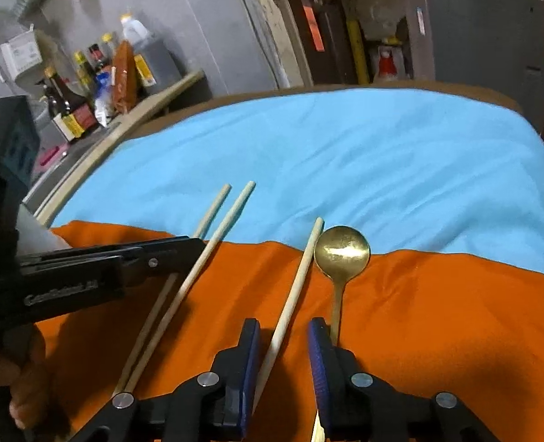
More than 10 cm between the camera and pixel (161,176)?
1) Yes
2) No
1)

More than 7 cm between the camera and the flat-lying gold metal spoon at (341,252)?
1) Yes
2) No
1)

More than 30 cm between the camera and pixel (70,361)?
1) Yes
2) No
2)

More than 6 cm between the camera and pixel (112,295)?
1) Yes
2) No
1)

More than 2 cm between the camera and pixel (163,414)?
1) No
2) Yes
2)

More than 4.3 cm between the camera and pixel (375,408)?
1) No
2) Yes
2)

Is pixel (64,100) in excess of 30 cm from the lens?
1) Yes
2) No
1)

